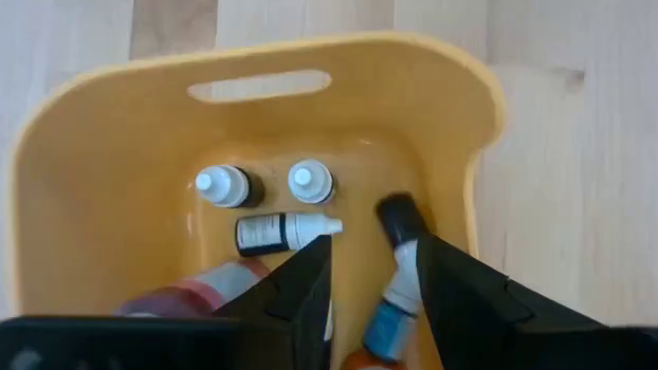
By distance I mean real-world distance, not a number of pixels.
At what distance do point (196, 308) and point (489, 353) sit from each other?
0.074 metres

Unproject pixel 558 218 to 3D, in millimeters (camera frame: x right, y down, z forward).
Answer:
(107, 16, 157)

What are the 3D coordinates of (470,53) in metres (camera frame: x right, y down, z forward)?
(0.068, -0.064, 0.165)

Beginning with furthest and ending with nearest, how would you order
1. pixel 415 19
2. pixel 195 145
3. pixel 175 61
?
pixel 415 19
pixel 195 145
pixel 175 61

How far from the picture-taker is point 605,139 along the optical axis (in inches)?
6.21

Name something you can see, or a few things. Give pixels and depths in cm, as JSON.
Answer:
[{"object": "blue-labelled bottle", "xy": [394, 312], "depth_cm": 14.2}]

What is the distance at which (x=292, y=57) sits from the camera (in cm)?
9.8

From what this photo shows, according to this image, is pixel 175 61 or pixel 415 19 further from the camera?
pixel 415 19

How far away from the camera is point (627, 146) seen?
157 mm

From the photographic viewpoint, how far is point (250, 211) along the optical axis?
6.43 inches

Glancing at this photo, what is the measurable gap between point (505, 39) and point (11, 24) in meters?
0.254

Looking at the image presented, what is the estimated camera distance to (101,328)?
3.5cm

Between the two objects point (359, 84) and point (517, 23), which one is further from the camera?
point (517, 23)

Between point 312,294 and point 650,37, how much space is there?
0.200 meters

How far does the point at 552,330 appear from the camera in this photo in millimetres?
51

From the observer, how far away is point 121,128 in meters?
0.113

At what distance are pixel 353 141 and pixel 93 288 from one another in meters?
0.116

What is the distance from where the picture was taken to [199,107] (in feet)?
0.392
